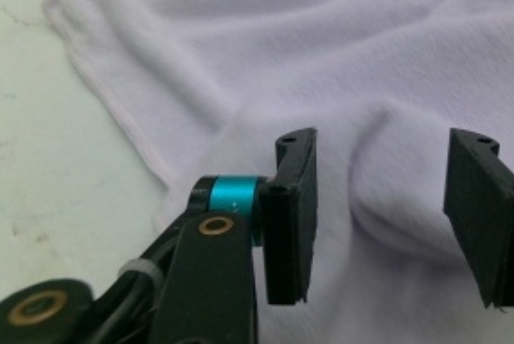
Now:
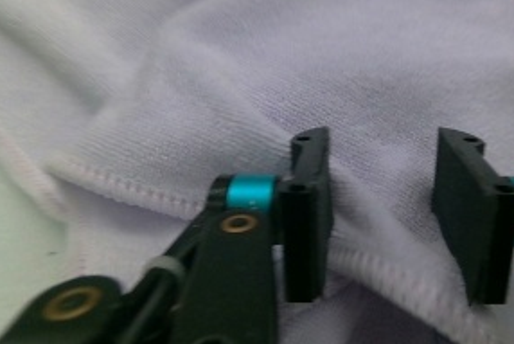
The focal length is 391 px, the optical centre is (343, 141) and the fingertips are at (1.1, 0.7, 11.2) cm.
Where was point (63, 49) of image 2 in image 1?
[183, 77]
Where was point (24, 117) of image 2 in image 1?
[153, 123]
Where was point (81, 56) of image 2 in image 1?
[195, 83]
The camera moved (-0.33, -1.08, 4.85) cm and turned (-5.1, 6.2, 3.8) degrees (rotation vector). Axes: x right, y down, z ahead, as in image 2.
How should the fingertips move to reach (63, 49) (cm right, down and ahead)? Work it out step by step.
In image 1: (183, 77)
Lens distortion: small
Corrected for the turn = (183, 77) rotated by (5.1, -6.2, -3.8) degrees = (122, 49)
Shift in x = 122 - 63 = 59 px
Pixels from centre = 122 - 343 = -221 px
Depth = (focal length * move right - pixels from centre * move ahead) / shift = (391 * (-0.33) - (-221) * 4.85) / 59 = (-129.03 - (-1071.85)) / 59 = 942.82 / 59 = 16.0 cm
Right of the camera = (x - centre x) * depth / focal length = (63 - 343) * 16.0 / 391 = -11.5 cm
Down from the camera = (y - centre y) * depth / focal length = (49 - 141) * 16.0 / 391 = -3.8 cm
From the fingertips = (right, down, depth) - fingertips = (-11.5, -3.8, 16.0) - (1.1, 0.7, 11.2) = (-12.6, -4.5, 4.8) cm
Between the fingers? no
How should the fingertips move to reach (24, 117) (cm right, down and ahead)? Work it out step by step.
In image 1: (153, 123)
Lens distortion: small
Corrected for the turn = (153, 123) rotated by (5.1, -6.2, -3.8) degrees = (94, 101)
Shift in x = 94 - 24 = 70 px
Pixels from centre = 94 - 343 = -249 px
Depth = (focal length * move right - pixels from centre * move ahead) / shift = (391 * (-0.33) - (-249) * 4.85) / 70 = (-129.03 - (-1207.65)) / 70 = 1078.62 / 70 = 15.4 cm
Right of the camera = (x - centre x) * depth / focal length = (24 - 343) * 15.4 / 391 = -12.6 cm
Down from the camera = (y - centre y) * depth / focal length = (117 - 141) * 15.4 / 391 = -0.9 cm
From the fingertips = (right, down, depth) - fingertips = (-12.6, -0.9, 15.4) - (1.1, 0.7, 11.2) = (-13.7, -1.6, 4.2) cm
Between the fingers? no
